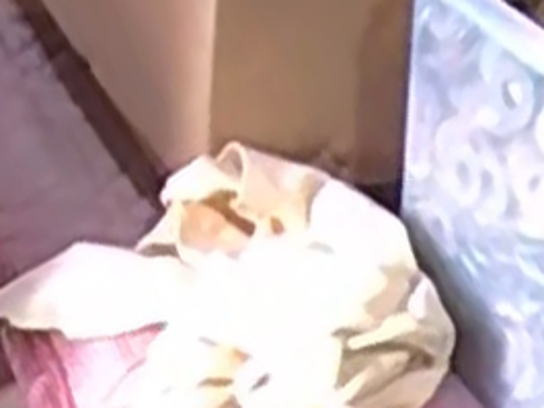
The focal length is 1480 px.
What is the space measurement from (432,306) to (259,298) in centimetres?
6.7

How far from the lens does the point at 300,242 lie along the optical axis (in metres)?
0.596

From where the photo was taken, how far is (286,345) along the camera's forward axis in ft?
1.823

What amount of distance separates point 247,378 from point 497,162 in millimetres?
124

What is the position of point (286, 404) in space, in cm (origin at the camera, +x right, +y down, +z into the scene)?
(0.5, 7.4, 54.6)

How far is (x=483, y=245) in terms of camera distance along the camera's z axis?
0.553m

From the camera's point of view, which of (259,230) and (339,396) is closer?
(339,396)

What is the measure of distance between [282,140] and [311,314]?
0.127 m

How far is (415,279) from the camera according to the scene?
560mm

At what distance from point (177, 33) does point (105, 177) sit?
7.6 cm

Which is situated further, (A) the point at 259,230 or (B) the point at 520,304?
(A) the point at 259,230

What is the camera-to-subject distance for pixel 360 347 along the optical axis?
53.5cm

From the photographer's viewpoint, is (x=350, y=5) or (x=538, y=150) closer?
(x=538, y=150)

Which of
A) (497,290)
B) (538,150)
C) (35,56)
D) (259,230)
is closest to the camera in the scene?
(538,150)

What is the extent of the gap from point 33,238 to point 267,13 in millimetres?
149

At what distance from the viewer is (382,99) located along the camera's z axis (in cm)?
62.1

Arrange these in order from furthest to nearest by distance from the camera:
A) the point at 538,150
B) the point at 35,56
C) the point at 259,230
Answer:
1. the point at 35,56
2. the point at 259,230
3. the point at 538,150

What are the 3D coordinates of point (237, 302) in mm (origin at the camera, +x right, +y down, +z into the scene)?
(-14, 38, 579)

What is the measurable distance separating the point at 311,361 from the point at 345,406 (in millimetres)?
21

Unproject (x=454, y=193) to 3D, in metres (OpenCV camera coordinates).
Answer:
(0.070, -0.004, 0.562)

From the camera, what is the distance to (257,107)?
63.9 cm

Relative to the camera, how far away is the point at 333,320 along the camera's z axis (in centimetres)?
54.5

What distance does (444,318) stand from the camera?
1.831 ft
